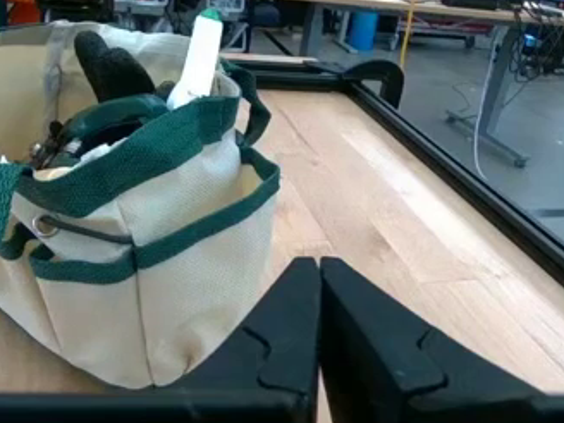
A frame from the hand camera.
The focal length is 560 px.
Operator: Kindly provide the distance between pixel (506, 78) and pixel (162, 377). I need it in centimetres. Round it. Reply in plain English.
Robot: Approximately 292 cm.
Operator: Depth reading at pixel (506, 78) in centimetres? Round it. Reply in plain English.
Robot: It's roughly 282 cm from the lens.
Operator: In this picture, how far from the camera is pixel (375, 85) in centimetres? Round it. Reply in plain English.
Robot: 79 cm.
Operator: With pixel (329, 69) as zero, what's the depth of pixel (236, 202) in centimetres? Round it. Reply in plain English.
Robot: Looks like -56 cm.
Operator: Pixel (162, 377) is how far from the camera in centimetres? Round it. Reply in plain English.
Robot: Maybe 25 cm.
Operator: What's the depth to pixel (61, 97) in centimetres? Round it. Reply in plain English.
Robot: It's roughly 33 cm from the lens.
